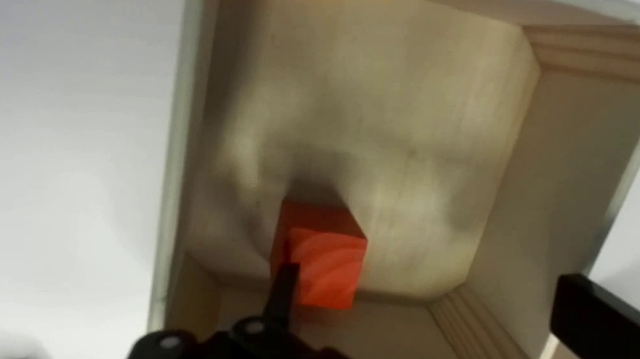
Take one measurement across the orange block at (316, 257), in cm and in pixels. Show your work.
True size: about 3.9 cm
Edges: (309, 304), (325, 206)
Size in pixels = sqrt((325 - 309)^2 + (304 - 206)^2) = 99 px
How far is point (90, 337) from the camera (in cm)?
19.9
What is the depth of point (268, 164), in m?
0.18
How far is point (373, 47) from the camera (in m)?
0.17
